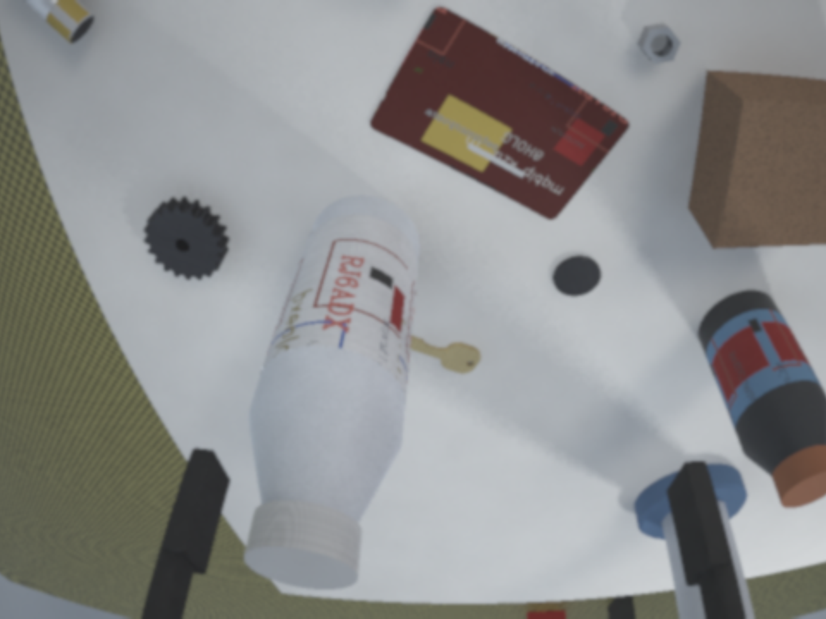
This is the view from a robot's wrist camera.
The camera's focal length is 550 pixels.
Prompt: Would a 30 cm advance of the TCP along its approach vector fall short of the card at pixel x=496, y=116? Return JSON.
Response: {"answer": false}

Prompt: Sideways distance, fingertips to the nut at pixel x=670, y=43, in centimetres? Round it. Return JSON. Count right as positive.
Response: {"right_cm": 8}

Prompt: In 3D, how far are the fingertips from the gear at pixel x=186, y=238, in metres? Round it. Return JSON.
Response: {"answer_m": 0.17}

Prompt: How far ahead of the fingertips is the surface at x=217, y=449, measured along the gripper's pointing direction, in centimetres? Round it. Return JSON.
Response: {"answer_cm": 13}

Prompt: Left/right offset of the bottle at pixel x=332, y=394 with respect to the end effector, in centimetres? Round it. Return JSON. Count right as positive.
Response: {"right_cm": -3}

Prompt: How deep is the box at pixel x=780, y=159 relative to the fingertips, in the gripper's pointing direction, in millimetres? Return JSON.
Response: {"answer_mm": 104}

